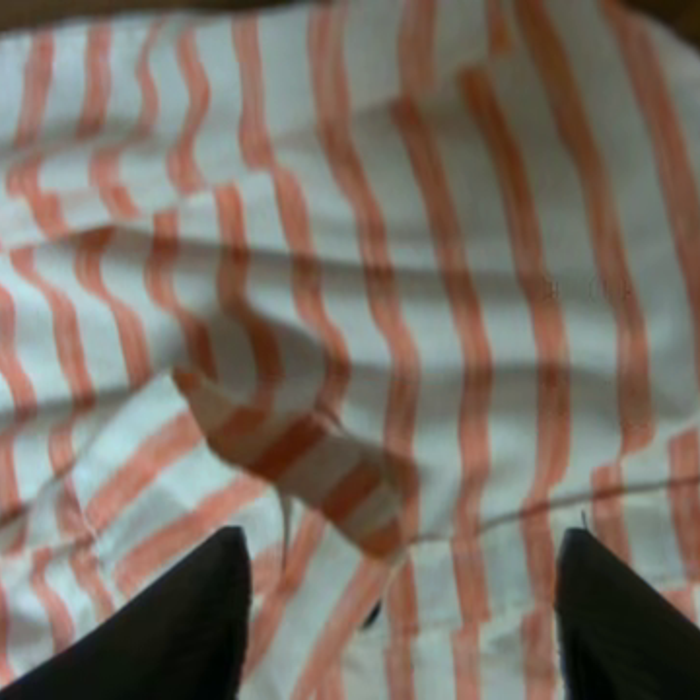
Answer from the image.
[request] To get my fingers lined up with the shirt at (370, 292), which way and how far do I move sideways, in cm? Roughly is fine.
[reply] left: 1 cm
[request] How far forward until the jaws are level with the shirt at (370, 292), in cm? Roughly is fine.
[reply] about 11 cm
